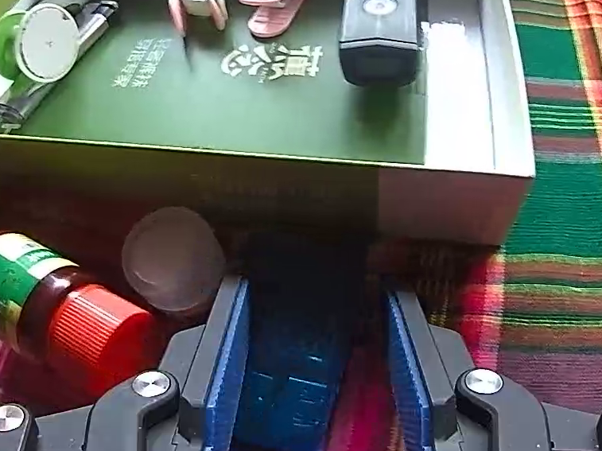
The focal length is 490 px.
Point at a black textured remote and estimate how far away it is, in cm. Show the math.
Pixel: (382, 15)
Opposite edges: (342, 17), (419, 17)
Size in the image = 419 - 342 = 77 px
Actual size ≈ 2.7 cm
Depth = focal length · actual size / size in the image = 490 · 2.7 / 77 = 17.2 cm
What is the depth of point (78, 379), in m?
0.10
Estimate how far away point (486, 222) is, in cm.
12.4
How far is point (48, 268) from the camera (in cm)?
11.5
